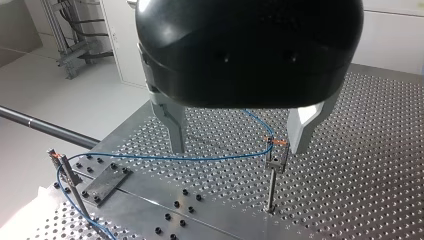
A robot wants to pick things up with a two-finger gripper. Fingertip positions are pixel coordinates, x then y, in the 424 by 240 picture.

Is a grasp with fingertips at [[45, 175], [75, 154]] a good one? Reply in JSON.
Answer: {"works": true}

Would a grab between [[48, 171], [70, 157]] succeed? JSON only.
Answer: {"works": true}

